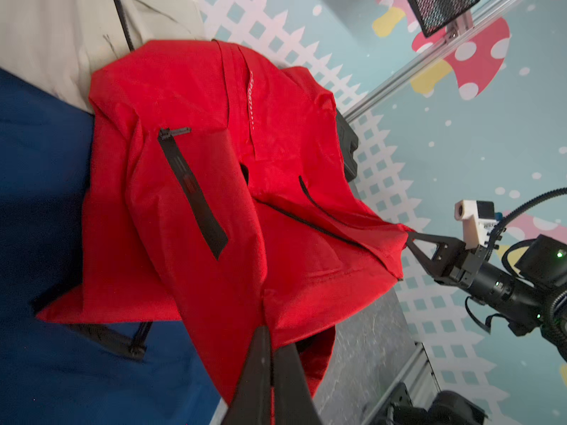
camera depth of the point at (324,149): 400mm
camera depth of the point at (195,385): 230mm
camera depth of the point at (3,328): 143mm
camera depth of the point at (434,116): 732mm
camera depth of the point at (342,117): 795mm
